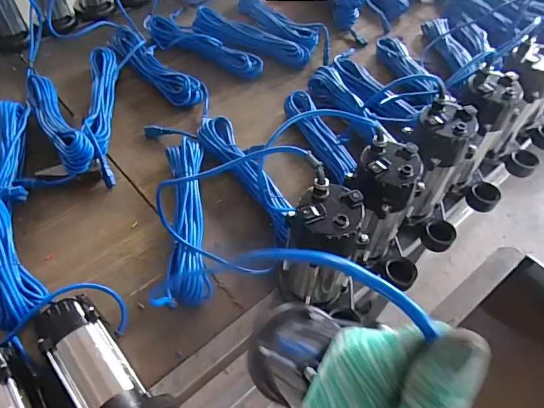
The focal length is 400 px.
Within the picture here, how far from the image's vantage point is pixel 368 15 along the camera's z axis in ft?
3.98

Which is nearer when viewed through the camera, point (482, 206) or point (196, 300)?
point (196, 300)

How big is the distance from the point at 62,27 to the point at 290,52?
68.1 cm

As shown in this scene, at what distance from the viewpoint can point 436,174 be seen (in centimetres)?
69.4

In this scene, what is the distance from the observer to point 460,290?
722 millimetres

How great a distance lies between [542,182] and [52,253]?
219.2cm

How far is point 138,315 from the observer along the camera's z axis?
660mm

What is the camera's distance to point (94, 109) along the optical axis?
888 mm

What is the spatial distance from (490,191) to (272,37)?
2.252 ft

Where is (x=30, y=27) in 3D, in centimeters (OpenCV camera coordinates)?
(-67.2, -48.8, 107.8)

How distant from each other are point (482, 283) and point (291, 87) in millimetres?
644

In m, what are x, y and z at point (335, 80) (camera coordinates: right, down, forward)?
(0.154, -0.304, 0.996)

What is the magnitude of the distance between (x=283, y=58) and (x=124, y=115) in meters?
0.45

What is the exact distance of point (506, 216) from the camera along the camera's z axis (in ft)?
6.25

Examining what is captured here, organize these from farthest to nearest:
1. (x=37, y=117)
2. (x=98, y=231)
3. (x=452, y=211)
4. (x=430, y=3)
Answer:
(x=452, y=211) > (x=430, y=3) > (x=37, y=117) > (x=98, y=231)

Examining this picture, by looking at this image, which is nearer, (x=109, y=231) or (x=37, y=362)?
(x=37, y=362)

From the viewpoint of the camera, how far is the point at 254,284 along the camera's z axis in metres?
0.69

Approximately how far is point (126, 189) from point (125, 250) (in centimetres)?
14.6

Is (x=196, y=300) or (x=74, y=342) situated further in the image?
(x=196, y=300)

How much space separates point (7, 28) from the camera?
1061 mm

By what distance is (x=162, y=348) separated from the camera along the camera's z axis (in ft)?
2.06

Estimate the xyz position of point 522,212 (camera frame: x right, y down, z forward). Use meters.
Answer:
(1.223, 0.045, 2.004)

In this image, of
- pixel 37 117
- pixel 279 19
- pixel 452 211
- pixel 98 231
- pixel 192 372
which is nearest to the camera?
pixel 192 372
